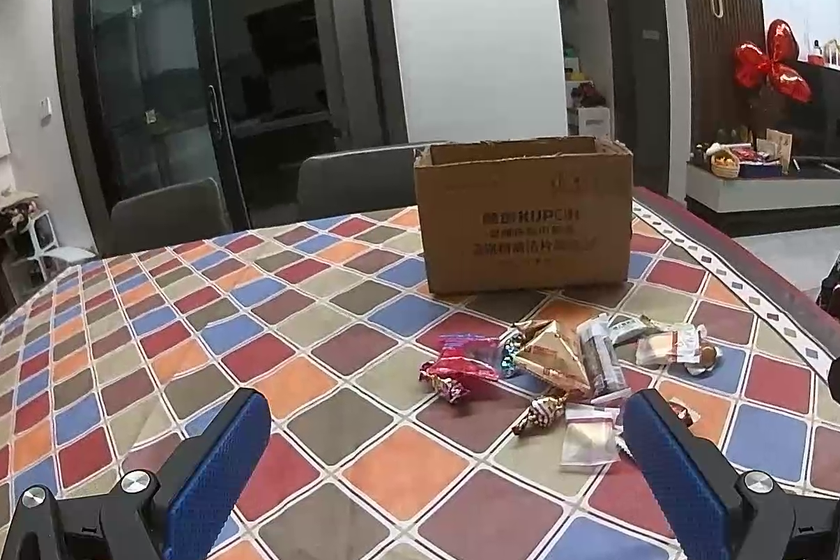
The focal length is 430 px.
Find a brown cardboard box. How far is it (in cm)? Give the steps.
Pixel: (535, 213)
Opposite edges: (420, 220), (630, 208)
Apparent size = sqrt((630 - 420)**2 + (220 - 208)**2) = 210 px
Actual size ~ 22.4 cm
Depth = focal length * actual size / apparent size = 430 * 22.4 / 210 = 45.9 cm
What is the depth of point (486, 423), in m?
0.31
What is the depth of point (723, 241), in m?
0.53
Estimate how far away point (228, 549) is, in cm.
21.4
